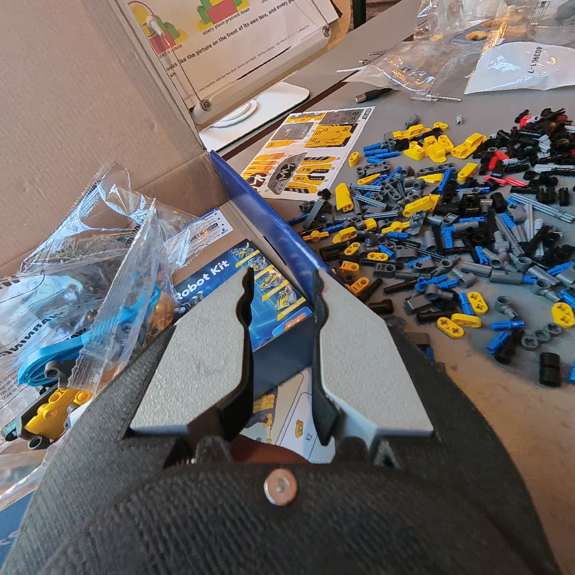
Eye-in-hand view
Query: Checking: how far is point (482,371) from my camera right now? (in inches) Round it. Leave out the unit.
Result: 6
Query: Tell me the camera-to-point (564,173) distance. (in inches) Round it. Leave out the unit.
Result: 9
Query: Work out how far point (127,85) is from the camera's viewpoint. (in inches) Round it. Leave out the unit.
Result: 10
